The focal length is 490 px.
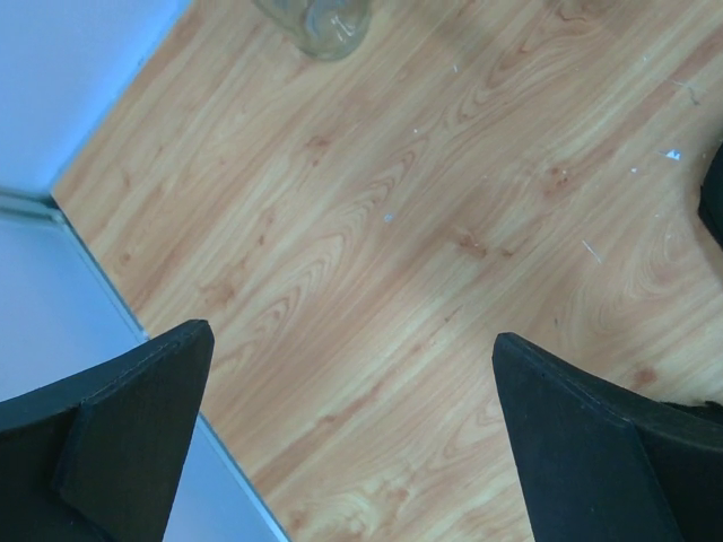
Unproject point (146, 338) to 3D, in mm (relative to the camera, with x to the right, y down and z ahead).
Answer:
(-247, 77, 551)

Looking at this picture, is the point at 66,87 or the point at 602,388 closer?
the point at 602,388

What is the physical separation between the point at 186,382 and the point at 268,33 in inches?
18.72

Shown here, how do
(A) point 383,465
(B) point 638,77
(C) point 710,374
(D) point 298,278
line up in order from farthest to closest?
1. (D) point 298,278
2. (A) point 383,465
3. (B) point 638,77
4. (C) point 710,374

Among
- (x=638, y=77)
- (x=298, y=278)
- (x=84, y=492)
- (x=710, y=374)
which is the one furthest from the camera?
(x=298, y=278)

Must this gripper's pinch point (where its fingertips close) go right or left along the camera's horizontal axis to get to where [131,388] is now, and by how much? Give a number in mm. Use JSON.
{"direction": "left", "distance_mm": 43}

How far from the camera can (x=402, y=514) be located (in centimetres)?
43.7

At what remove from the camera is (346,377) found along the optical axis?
1.517ft

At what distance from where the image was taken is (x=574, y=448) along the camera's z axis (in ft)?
0.31

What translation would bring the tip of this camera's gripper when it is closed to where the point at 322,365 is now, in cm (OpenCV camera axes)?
(-3.5, 7.1, 32.2)

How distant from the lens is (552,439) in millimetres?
103

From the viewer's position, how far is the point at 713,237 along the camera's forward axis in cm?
36.0

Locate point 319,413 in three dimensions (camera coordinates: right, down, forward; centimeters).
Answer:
(-4.1, 13.8, 47.0)

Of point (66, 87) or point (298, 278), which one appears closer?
point (298, 278)

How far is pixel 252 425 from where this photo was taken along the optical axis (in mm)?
495

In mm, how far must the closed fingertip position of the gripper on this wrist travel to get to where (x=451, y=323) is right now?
295

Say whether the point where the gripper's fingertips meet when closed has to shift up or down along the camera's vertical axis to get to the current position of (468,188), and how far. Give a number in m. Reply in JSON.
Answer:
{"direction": "up", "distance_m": 0.093}

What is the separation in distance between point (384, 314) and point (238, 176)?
0.704 ft

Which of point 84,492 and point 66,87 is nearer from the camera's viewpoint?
point 84,492

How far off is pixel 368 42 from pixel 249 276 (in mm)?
260

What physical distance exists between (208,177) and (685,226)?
44.7 cm

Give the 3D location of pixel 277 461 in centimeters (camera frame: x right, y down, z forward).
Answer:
(-8.4, 19.1, 48.3)

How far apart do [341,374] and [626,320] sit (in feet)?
0.81

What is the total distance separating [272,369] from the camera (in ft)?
1.61

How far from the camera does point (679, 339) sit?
371 millimetres

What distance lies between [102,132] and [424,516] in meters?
0.56

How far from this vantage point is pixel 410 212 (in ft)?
1.47
